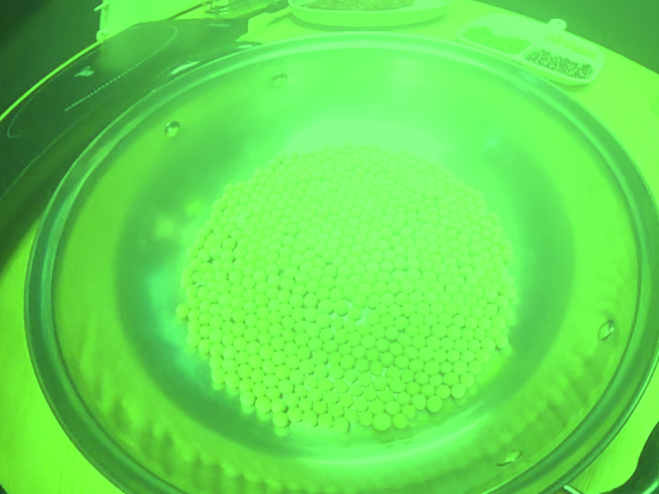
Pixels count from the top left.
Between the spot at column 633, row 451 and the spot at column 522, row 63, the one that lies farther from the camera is the spot at column 522, row 63.
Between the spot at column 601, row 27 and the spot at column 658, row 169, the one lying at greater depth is the spot at column 601, row 27.
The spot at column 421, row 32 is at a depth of 41.1 cm.
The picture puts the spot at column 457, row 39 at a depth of 37.8 cm.
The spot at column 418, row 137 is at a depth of 23.1 cm.
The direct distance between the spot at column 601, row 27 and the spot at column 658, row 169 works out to 32.9 cm.
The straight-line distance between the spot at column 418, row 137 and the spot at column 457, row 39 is 24.5 cm.
